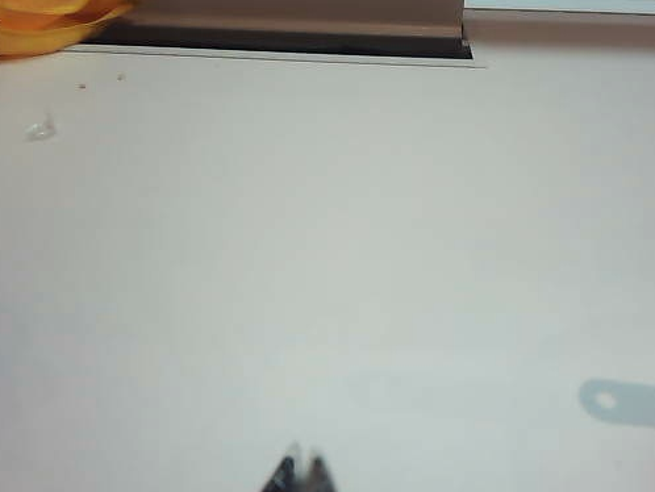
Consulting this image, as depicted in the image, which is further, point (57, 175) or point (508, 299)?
point (57, 175)

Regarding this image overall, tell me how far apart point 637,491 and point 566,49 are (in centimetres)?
43.7

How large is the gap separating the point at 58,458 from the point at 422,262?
185 mm

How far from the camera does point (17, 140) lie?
412 mm

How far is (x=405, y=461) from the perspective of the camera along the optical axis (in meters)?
0.224

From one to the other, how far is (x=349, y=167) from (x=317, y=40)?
225mm

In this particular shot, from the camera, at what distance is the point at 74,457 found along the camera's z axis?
229mm

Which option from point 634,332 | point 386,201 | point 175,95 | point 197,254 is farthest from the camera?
point 175,95

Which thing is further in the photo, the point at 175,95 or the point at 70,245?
the point at 175,95

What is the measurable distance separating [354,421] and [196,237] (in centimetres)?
14.4

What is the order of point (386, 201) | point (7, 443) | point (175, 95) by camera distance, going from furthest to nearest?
point (175, 95), point (386, 201), point (7, 443)

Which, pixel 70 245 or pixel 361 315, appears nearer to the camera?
pixel 361 315

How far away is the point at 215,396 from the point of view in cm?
24.8

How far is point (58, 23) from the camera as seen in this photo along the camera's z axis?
20.82 inches

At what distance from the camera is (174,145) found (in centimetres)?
40.7

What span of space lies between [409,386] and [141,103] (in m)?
0.315

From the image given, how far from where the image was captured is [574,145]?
1.324ft

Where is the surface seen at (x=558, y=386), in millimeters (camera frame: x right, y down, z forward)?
(97, 59, 248)

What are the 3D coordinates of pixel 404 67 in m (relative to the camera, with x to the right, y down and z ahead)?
(0.066, -0.152, 0.506)

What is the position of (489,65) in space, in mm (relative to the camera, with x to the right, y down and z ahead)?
(141, -157, 511)

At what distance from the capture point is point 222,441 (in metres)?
0.233

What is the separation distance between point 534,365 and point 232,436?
0.131 metres

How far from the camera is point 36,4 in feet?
1.696
